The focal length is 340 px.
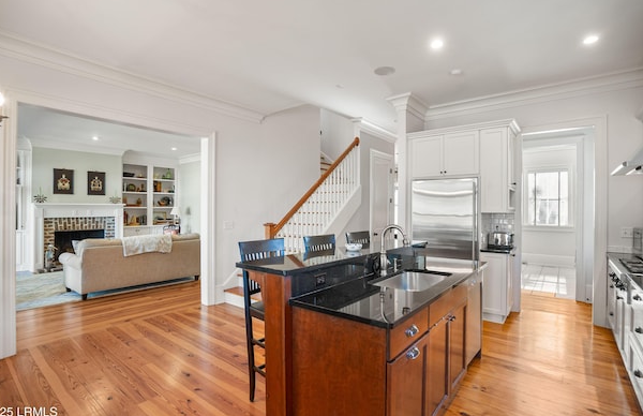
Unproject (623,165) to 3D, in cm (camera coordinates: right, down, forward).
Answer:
(237, -33, 270)

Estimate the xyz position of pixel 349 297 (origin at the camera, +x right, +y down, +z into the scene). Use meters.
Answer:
(0.16, 0.50, 1.89)

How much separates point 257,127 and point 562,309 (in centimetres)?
518

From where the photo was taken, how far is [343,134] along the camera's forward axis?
853 centimetres

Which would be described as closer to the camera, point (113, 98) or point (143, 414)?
point (143, 414)

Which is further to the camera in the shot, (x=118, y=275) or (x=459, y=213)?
(x=118, y=275)

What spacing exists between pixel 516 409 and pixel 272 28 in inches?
136

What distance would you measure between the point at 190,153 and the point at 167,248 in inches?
172

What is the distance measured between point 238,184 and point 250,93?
1388 millimetres

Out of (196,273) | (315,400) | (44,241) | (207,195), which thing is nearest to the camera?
(315,400)

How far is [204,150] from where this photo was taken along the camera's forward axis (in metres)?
4.94

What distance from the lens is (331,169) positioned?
5.70m

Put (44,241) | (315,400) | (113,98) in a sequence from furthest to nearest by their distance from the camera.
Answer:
(44,241) → (113,98) → (315,400)

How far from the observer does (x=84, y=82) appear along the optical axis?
361 cm

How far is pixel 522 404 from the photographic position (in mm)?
2422

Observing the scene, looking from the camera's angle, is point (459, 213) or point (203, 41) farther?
point (459, 213)

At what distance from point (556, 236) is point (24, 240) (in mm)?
11856

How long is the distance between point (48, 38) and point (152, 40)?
0.94 m

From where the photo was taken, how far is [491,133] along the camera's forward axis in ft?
13.6

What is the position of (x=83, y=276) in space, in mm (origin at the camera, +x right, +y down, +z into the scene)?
(-3456, 988, 4902)

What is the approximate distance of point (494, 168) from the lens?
4.14 metres

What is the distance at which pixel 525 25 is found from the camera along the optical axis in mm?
2821

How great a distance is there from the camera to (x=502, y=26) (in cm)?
284
